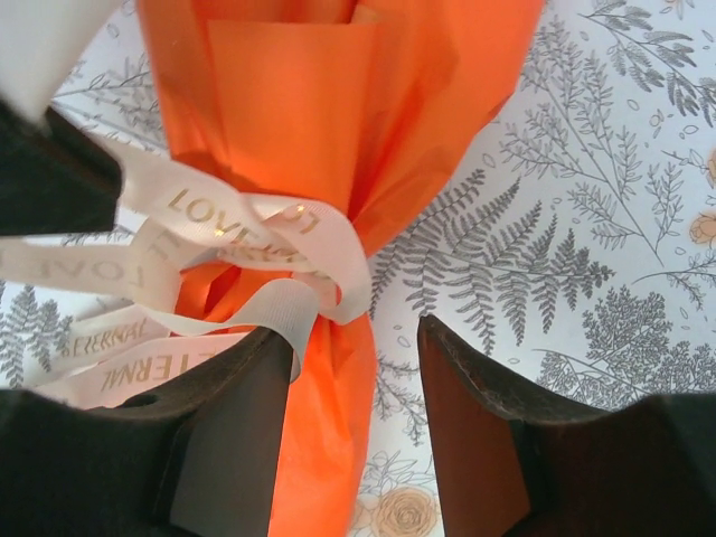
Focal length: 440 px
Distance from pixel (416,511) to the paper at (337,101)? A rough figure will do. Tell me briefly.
Best guess: 9 inches.
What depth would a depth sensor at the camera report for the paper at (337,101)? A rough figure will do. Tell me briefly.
Looks like 6 inches.
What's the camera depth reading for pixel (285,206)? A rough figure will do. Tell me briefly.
6 inches from the camera.
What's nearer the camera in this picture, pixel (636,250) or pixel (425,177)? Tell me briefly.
Should be pixel (425,177).
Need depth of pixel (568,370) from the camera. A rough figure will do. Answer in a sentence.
Its depth is about 10 inches.
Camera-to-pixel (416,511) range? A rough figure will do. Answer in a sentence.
It's 10 inches away.
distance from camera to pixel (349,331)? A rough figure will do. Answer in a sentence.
Pixel (349,331) sits about 7 inches away.
